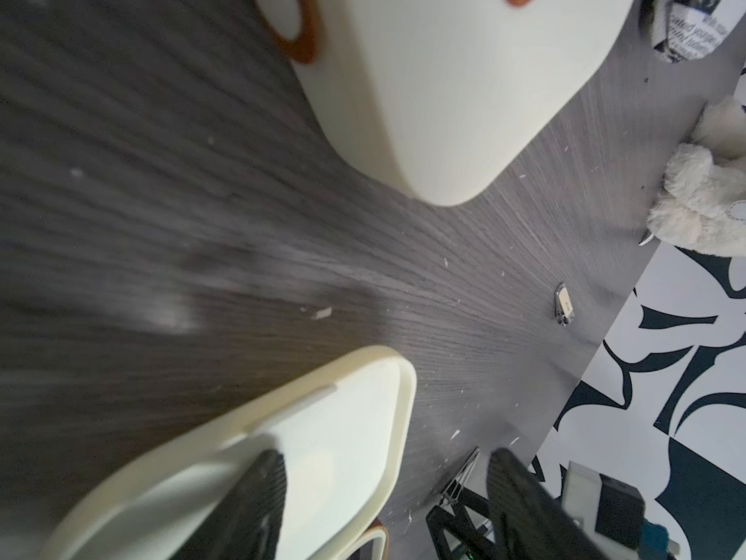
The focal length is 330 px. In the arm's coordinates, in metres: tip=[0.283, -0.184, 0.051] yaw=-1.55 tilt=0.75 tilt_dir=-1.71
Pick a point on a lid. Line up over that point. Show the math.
Lid: pixel (334, 407)
Where the gripper would land: (334, 418)
Gap right in the picture ≈ 0.001 m
Gap up in the picture ≈ 0.005 m
Picture right, in the arm's axes = (cos(yaw), sin(yaw)) = (cos(-1.55), sin(-1.55)) = (0.021, -1.000)
Picture up, in the arm's axes = (-sin(yaw), cos(yaw)) = (1.000, 0.021)
Move = gap right * picture right + gap up * picture up = 0.001 * (0.021, -1.000) + 0.005 * (1.000, 0.021) = (0.005, -0.001) m
Target = tip + move = (0.283, -0.184) + (0.005, -0.001) = (0.288, -0.185) m
Distance to move = sqrt(0.005^2 + (-0.001)^2) = 0.005 m
Already lined up (within 0.02 m)? 0.005 < 0.02, so yes
